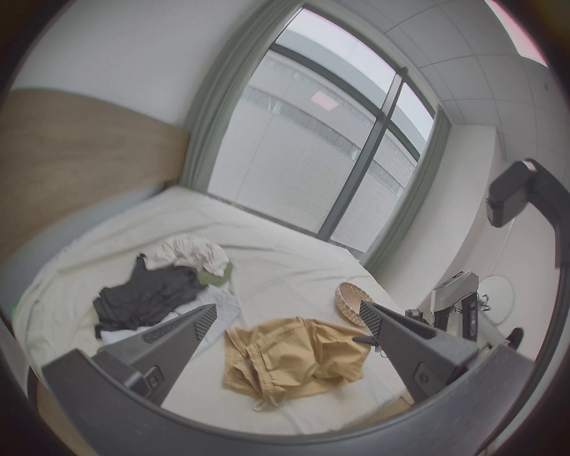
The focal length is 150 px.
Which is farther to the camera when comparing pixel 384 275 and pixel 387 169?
pixel 384 275

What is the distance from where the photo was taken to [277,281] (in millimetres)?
699

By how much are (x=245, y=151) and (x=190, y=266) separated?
3.830ft

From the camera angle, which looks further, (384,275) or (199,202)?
(384,275)

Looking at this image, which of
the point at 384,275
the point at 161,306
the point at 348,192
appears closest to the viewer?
the point at 161,306

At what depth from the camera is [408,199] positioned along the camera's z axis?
1627 millimetres

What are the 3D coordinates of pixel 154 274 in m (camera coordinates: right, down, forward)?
(-0.391, 0.139, 0.365)

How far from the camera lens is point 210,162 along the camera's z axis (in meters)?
1.152

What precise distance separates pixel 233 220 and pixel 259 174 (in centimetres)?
57.2

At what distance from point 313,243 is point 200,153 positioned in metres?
1.273

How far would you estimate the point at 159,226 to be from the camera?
60.4 cm

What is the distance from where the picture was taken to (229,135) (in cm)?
120.5

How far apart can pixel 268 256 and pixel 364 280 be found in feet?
2.875

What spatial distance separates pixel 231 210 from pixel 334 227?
1112mm

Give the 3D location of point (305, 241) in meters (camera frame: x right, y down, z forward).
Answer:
(0.193, 0.120, 1.415)

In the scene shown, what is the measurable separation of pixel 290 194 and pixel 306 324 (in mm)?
1299

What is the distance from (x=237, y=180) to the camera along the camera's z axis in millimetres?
1372

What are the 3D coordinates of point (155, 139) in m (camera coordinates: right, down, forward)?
(-0.723, -0.496, 0.626)

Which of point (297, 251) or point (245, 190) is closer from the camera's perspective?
point (297, 251)

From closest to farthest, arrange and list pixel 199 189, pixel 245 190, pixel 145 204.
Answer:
pixel 145 204 < pixel 199 189 < pixel 245 190

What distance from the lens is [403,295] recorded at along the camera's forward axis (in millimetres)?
1563

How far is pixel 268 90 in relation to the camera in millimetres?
1118

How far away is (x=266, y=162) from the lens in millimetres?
1377
